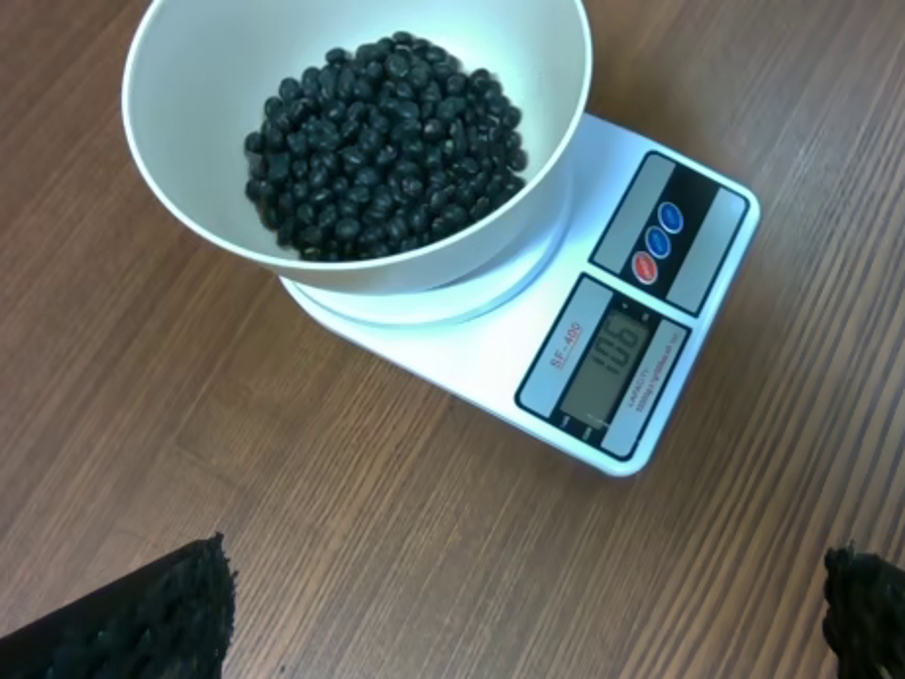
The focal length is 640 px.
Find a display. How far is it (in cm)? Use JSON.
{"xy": [617, 344], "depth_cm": 28.2}
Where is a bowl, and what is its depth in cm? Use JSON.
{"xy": [216, 48], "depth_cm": 25.8}
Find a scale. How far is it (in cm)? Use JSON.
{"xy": [556, 336], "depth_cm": 27.9}
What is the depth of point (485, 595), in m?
0.269
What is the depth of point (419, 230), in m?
0.259
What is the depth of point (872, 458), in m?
0.285
